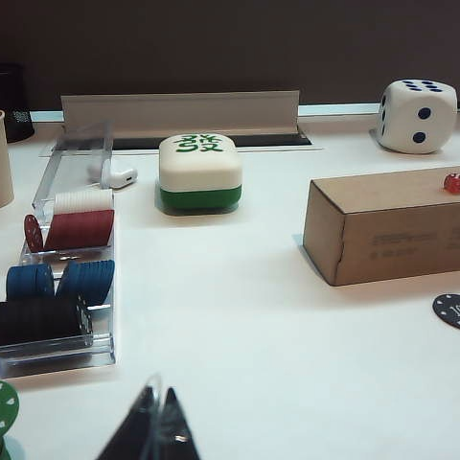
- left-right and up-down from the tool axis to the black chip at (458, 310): 20.0 cm right; 13.1 cm down
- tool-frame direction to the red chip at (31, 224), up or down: Down
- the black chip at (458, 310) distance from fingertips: 30.8 cm
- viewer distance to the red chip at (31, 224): 37.7 cm
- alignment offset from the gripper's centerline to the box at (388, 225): 15.1 cm right; 7.9 cm down
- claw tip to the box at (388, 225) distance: 28.7 cm
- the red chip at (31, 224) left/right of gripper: Left
